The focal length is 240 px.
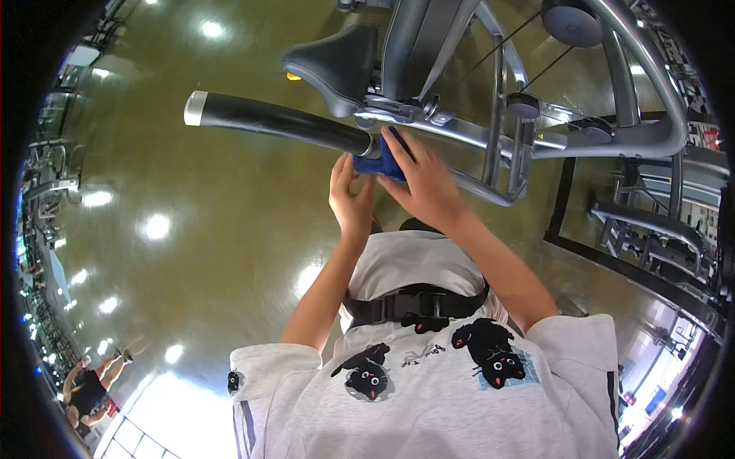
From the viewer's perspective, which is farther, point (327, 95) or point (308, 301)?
point (327, 95)

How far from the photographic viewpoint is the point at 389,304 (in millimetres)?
311

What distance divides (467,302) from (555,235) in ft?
4.61

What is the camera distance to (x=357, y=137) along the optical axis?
28.7 cm

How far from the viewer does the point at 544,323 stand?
238 mm

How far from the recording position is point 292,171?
107.8cm

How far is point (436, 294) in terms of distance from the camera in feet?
1.03

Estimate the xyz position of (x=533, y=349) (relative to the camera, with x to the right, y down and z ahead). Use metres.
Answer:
(0.169, 0.117, 0.195)

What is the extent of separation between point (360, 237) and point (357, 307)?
0.10 m

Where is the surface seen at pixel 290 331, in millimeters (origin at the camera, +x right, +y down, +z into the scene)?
(-126, 129, 308)

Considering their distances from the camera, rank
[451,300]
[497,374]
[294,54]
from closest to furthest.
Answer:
[497,374] < [451,300] < [294,54]

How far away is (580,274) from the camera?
133.2 centimetres

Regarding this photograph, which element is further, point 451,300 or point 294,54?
point 294,54

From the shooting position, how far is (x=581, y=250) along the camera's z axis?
123.2 centimetres

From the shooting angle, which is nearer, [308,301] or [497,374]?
[497,374]

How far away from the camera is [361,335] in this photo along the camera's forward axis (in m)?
0.30

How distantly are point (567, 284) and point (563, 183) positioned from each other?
0.85 meters

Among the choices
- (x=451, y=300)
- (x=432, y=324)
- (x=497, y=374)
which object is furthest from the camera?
(x=451, y=300)

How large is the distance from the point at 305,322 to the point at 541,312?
1.105ft

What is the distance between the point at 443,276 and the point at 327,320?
17.8 centimetres

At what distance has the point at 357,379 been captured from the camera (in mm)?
190

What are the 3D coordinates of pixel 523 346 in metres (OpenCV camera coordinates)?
(0.156, 0.111, 0.197)

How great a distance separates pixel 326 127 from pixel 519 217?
1363 millimetres
